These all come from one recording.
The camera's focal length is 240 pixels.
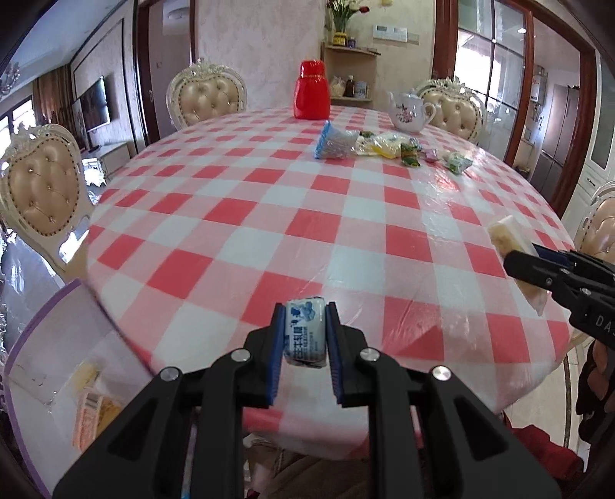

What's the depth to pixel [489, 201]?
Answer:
0.366 meters
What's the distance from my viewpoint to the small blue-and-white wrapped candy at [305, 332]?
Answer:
0.111 meters
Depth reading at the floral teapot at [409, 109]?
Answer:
0.655 meters
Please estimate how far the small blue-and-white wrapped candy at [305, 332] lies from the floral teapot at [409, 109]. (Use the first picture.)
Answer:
0.842 meters
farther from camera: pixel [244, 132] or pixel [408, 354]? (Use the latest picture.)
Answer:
pixel [244, 132]
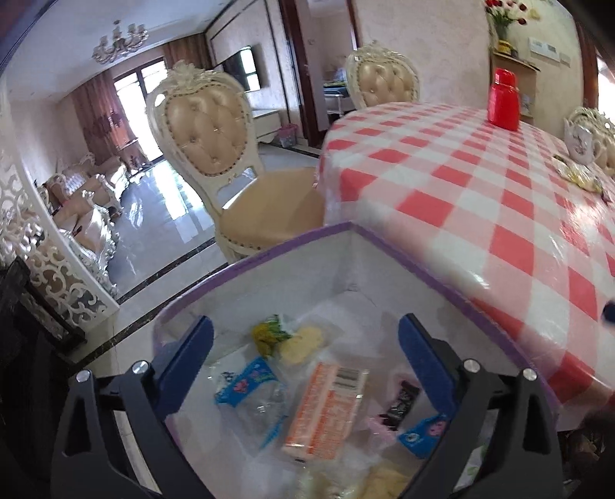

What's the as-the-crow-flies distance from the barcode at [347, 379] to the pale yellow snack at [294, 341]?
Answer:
0.092 meters
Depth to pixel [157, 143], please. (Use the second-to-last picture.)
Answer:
0.629 meters
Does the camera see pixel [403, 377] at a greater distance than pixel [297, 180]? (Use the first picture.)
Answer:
no
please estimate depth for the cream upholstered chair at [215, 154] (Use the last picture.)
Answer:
0.834 meters
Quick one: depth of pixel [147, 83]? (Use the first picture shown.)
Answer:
1.606 meters
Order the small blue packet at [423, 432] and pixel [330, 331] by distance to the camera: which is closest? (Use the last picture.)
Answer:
the small blue packet at [423, 432]
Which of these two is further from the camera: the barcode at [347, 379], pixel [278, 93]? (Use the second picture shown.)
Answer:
pixel [278, 93]
